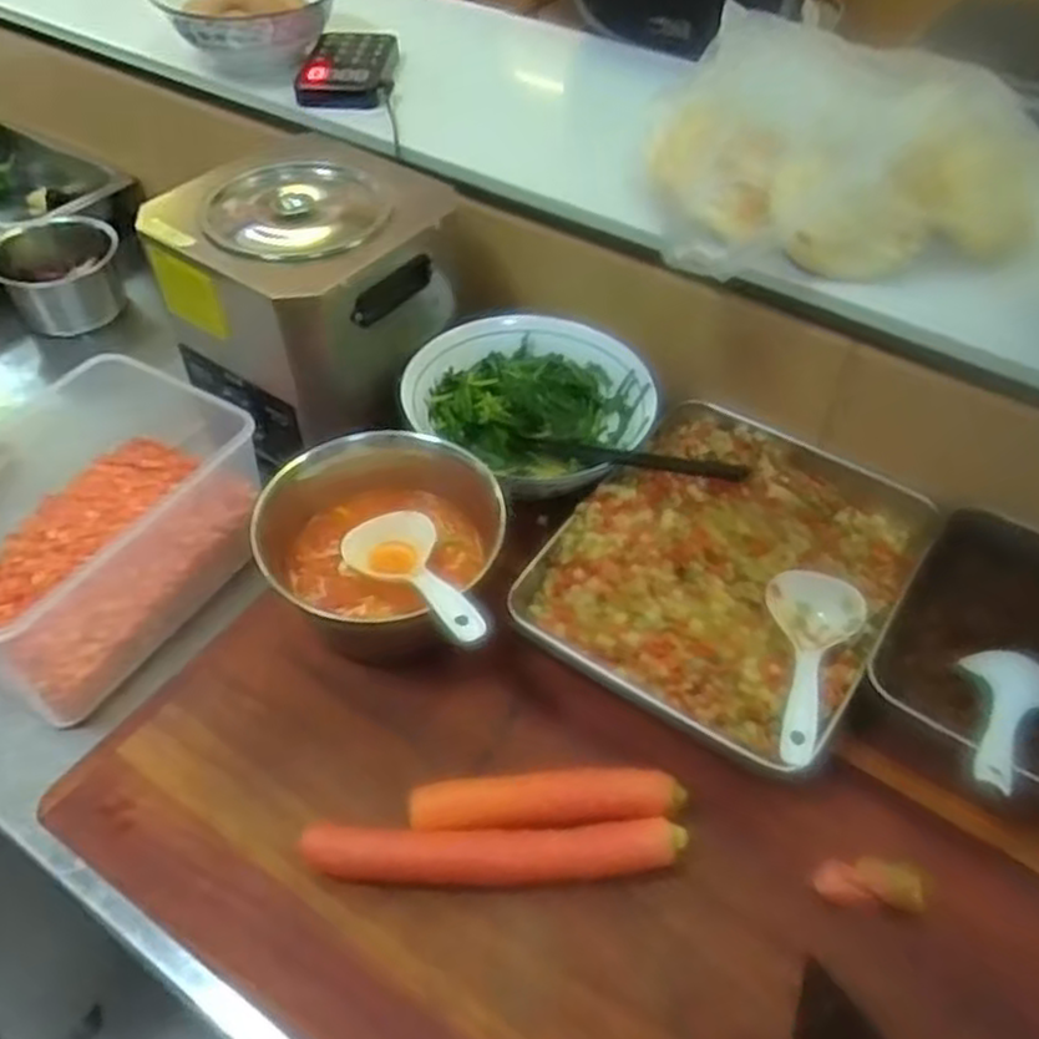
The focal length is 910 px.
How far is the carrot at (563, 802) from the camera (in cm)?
60.4
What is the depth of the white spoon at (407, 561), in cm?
64.9
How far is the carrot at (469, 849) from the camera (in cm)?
58.1
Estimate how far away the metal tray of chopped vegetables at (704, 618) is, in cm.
72.6
